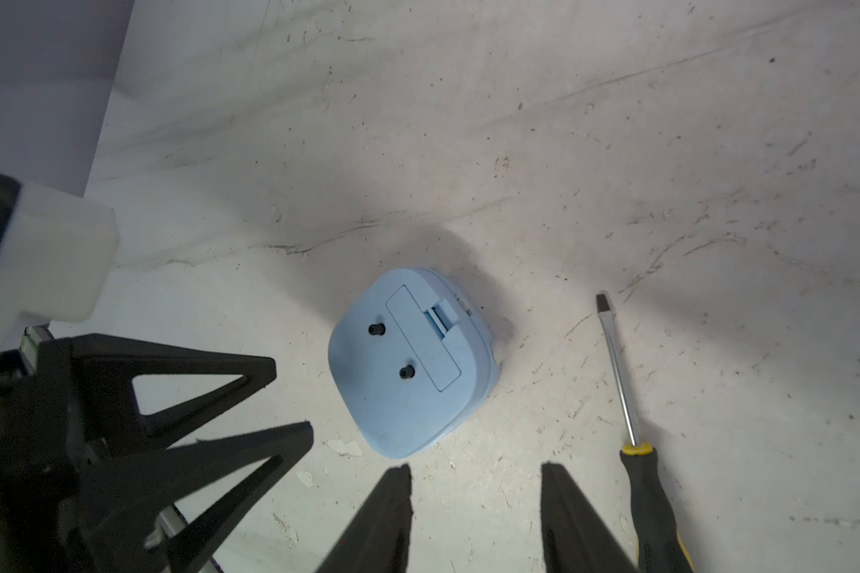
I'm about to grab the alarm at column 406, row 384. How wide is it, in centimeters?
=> Approximately 9.6 cm.
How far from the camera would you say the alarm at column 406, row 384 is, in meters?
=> I'd estimate 0.188 m.
